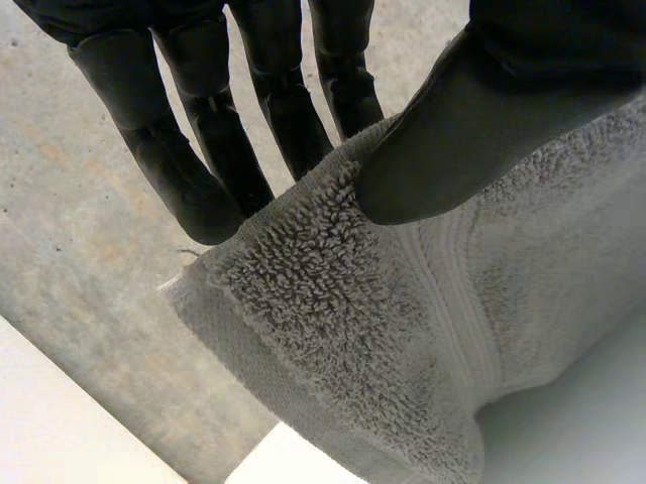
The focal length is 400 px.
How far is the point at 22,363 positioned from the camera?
21.87 inches

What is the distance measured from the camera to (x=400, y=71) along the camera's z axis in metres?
0.789

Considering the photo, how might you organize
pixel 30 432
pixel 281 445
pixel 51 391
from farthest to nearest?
pixel 281 445 > pixel 51 391 > pixel 30 432

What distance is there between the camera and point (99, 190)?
2.092 feet

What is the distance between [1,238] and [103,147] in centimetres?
20.4

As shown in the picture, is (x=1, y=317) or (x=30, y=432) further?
(x=1, y=317)

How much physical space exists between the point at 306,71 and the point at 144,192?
1.200 ft

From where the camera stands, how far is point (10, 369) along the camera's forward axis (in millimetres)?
528

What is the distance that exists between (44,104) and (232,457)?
26.02 inches

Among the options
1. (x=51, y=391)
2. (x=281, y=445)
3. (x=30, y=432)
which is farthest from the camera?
(x=281, y=445)

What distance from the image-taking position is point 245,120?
2.315 ft

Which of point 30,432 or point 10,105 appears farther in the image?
point 10,105

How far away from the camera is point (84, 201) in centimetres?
63.1

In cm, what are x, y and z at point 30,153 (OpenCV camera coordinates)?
(-45.7, -14.3, 61.2)

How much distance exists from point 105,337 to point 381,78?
684 millimetres

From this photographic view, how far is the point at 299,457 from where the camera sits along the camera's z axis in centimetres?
57.9

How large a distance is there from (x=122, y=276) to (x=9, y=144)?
26.1 cm

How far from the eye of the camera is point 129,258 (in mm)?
648

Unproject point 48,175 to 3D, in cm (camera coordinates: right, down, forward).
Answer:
(-43.3, -10.9, 61.8)

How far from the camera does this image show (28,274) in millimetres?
608

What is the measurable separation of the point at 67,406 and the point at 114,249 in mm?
240

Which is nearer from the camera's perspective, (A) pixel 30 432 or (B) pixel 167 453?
(A) pixel 30 432

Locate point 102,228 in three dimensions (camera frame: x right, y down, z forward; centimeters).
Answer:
(-35.9, -2.8, 63.8)
